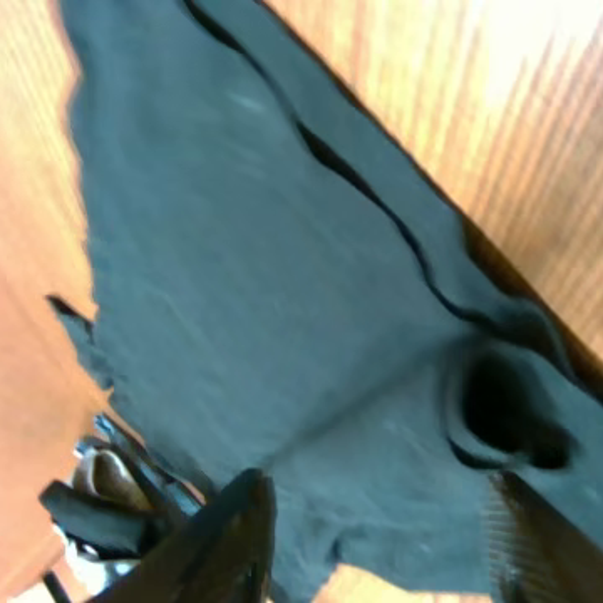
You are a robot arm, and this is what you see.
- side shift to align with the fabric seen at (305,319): Left: 2.5 cm.
